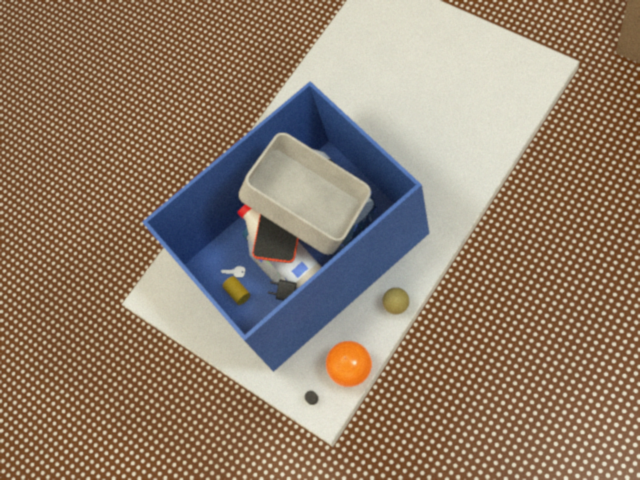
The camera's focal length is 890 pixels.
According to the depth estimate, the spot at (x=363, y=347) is 1.60 m from the camera.
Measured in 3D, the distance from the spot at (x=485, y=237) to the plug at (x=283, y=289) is 1.11 m.
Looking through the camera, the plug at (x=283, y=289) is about 1.60 m away.
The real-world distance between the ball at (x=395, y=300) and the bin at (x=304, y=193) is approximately 0.26 m.
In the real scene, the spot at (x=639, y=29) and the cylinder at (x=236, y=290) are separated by 1.53 m, point to point.
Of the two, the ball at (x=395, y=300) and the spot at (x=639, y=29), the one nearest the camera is the ball at (x=395, y=300).
